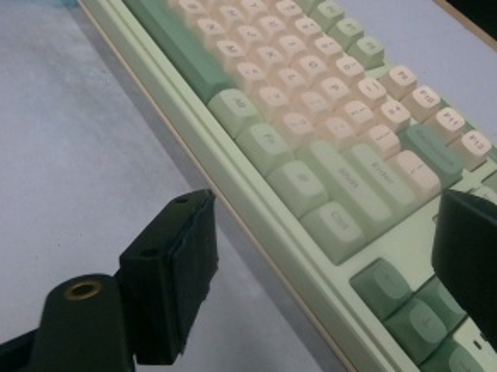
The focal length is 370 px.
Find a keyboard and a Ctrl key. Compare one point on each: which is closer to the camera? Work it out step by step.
Keyboard: pixel (328, 144), depth ≈ 16.7 cm
Ctrl key: pixel (328, 222), depth ≈ 14.4 cm
Compare the depths: 14.4 < 16.7
Closer: Ctrl key
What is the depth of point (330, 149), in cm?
16.6
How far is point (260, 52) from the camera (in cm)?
19.4
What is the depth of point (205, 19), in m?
0.196
